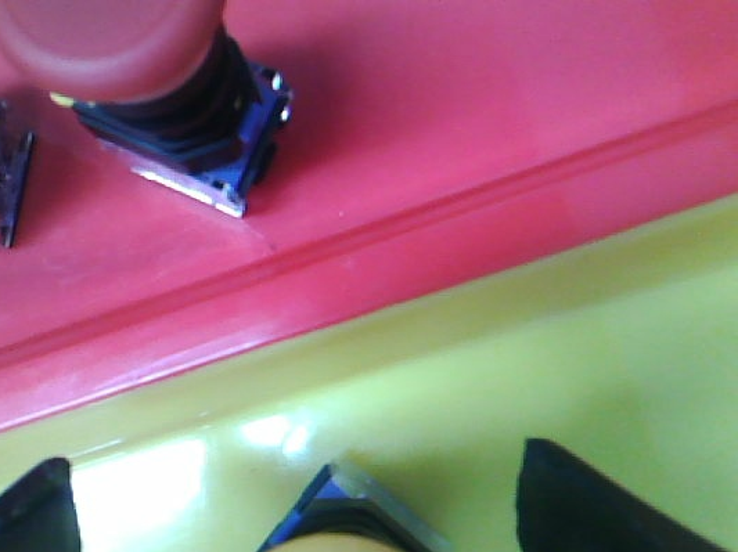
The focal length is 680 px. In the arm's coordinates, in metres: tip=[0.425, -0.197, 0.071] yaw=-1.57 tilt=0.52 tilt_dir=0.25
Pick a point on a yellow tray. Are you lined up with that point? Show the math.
Yellow tray: pixel (597, 349)
Where the gripper would land: (307, 502)
Offset right in the image ≈ 0.064 m
Offset up in the image ≈ 0.029 m
Image right, in the arm's axes = (cos(yaw), sin(yaw)) = (cos(-1.57), sin(-1.57)) = (0.001, -1.000)
Image up, in the arm's axes = (-sin(yaw), cos(yaw)) = (1.000, 0.001)
Move = offset right × image right + offset up × image up = 0.064 × (0.001, -1.000) + 0.029 × (1.000, 0.001) = (0.029, -0.064) m
Target = tip + move = (0.425, -0.197) + (0.029, -0.064) = (0.454, -0.261) m
Distance to move = √(0.029² + (-0.064)²) = 0.070 m
Lined up (within 0.02 m)? 0.070 ≥ 0.02, so no
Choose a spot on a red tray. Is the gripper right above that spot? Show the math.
Red tray: pixel (468, 139)
Where the gripper would land: (307, 502)
Offset right in the image ≈ 0.036 m
Offset up in the image ≈ 0.083 m
Image right, in the arm's axes = (cos(yaw), sin(yaw)) = (cos(-1.57), sin(-1.57)) = (0.001, -1.000)
Image up, in the arm's axes = (-sin(yaw), cos(yaw)) = (1.000, 0.001)
Move = offset right × image right + offset up × image up = 0.036 × (0.001, -1.000) + 0.083 × (1.000, 0.001) = (0.083, -0.036) m
Target = tip + move = (0.425, -0.197) + (0.083, -0.036) = (0.508, -0.233) m
Distance to move = √(0.083² + (-0.036)²) = 0.090 m
Lined up (within 0.02 m)? 0.090 ≥ 0.02, so no
